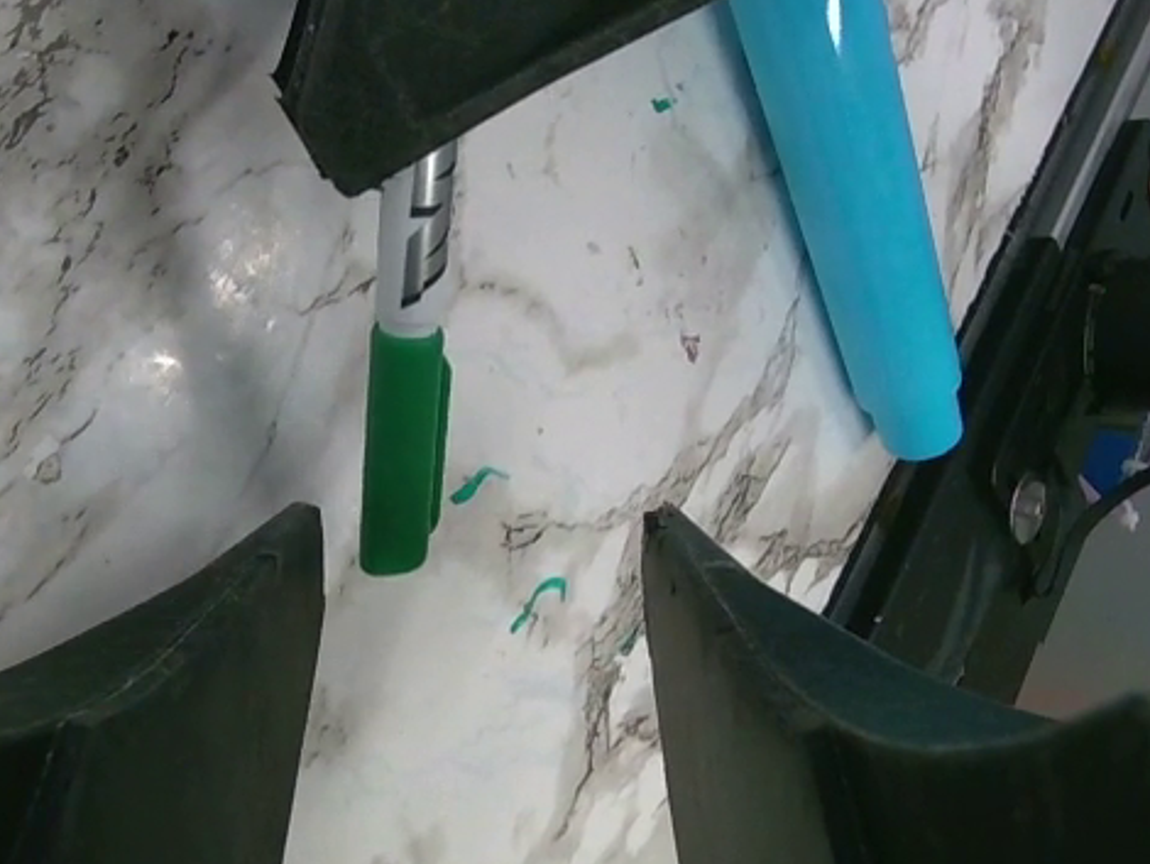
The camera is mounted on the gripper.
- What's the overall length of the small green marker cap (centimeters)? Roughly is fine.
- 4 centimeters.
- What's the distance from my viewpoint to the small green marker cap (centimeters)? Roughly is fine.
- 14 centimeters.
